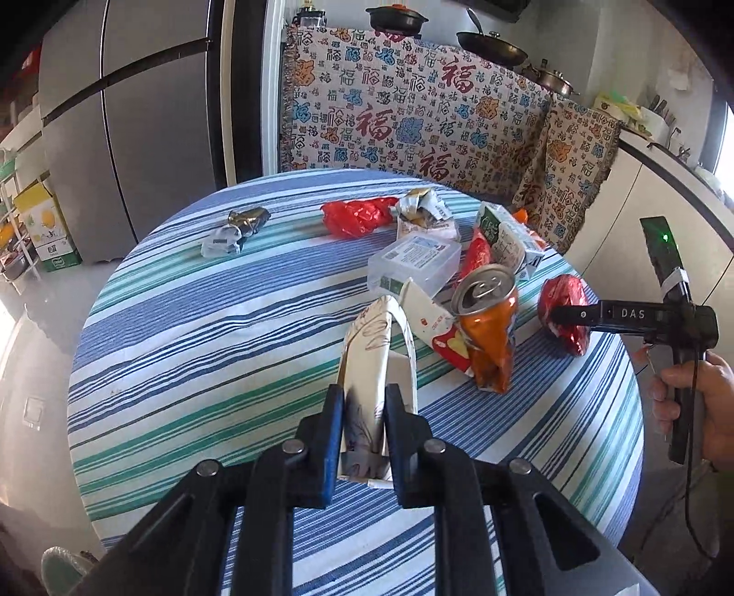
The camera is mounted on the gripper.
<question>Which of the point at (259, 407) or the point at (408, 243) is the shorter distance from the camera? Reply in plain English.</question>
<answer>The point at (259, 407), it seems.</answer>
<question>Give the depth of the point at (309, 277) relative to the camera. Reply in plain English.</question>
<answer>Close to 266 millimeters.</answer>
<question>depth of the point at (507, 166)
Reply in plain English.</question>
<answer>Approximately 897 millimeters.</answer>
